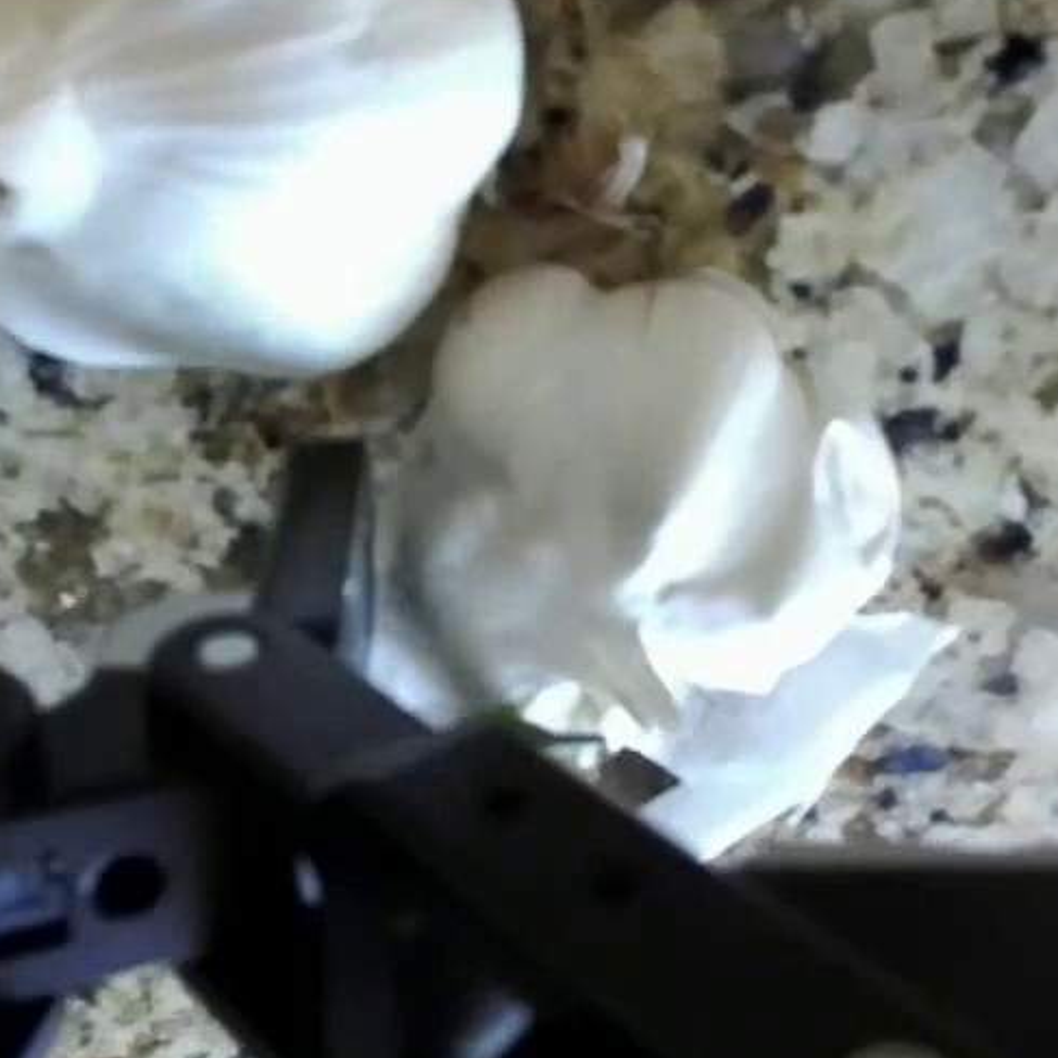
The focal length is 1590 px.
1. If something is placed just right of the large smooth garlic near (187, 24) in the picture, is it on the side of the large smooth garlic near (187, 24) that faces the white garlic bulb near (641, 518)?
yes
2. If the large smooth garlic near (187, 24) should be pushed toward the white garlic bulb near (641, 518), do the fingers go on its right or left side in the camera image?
left
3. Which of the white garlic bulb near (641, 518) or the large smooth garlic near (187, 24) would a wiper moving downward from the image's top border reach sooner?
the large smooth garlic
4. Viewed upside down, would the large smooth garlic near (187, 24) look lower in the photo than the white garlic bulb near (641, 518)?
yes
